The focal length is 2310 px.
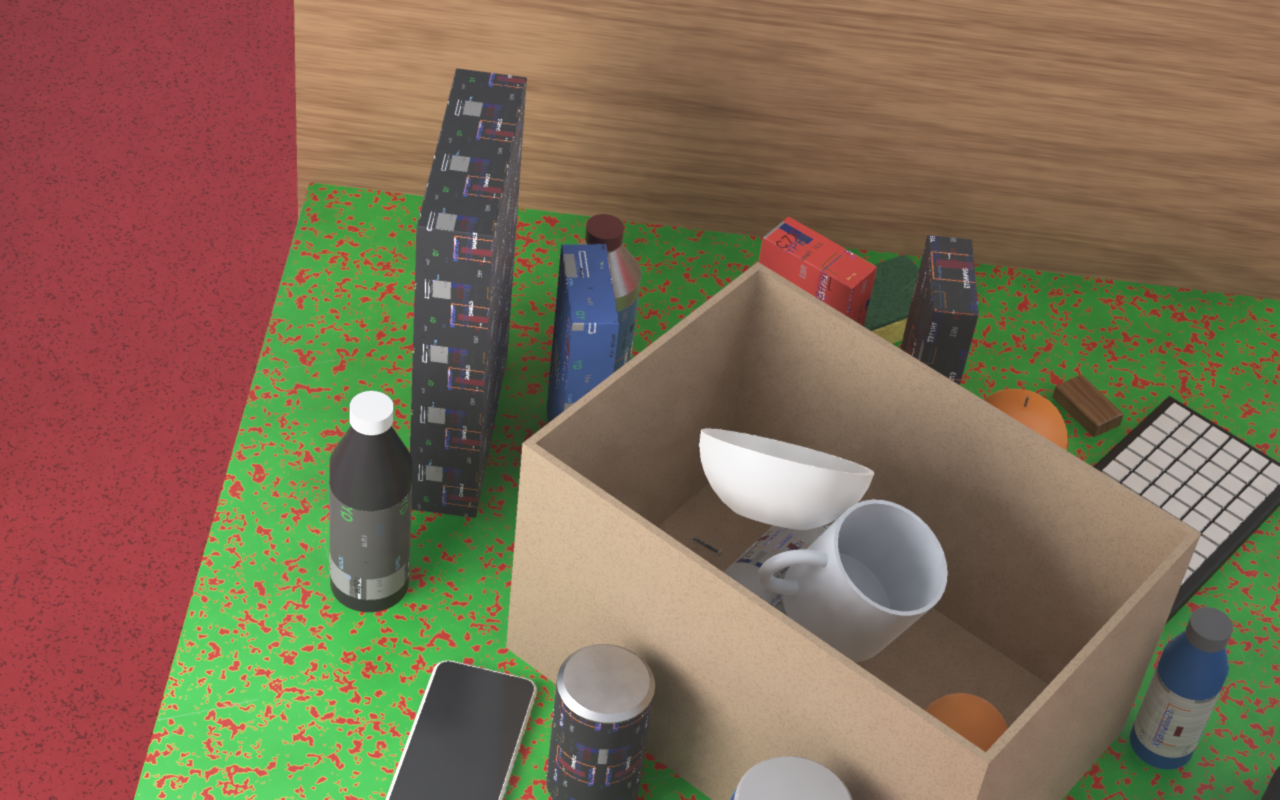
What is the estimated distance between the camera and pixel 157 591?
8.466 ft

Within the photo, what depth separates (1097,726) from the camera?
1619mm

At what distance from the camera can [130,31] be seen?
328.9 centimetres

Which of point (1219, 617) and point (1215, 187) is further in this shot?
point (1215, 187)

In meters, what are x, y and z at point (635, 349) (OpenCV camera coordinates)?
(-0.004, -0.043, 1.944)

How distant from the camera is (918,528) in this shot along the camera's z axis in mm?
1584

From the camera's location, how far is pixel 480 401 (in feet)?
5.59

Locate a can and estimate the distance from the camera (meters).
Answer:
(600,724), 1.524 meters

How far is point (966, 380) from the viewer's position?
1954 millimetres

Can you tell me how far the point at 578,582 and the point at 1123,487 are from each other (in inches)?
14.93

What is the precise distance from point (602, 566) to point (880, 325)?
1.567 feet

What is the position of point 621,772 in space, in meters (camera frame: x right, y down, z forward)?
(-0.013, 0.253, 1.568)

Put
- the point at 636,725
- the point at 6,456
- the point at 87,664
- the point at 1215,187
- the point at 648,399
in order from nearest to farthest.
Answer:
1. the point at 636,725
2. the point at 648,399
3. the point at 1215,187
4. the point at 87,664
5. the point at 6,456

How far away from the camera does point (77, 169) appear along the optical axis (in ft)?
10.07

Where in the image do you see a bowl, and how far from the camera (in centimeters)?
(780, 479), 153.2 centimeters

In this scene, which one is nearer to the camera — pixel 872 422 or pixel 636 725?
pixel 636 725

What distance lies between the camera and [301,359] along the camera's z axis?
1.90 m

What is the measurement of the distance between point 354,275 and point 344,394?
14.4cm

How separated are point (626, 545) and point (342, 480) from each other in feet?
0.74
